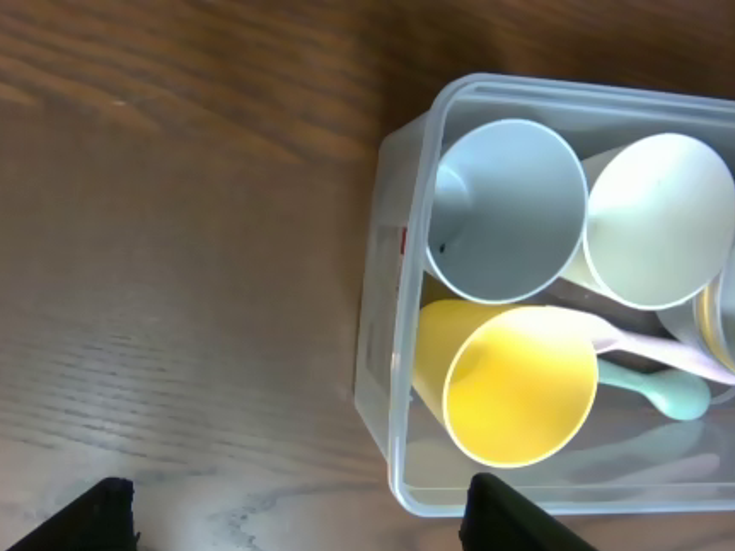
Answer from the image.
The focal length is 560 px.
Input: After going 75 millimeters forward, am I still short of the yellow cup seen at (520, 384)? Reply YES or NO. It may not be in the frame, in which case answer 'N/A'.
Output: YES
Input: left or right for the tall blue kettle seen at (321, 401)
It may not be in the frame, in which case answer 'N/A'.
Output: N/A
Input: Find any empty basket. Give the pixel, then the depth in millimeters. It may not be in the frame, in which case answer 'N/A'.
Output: N/A
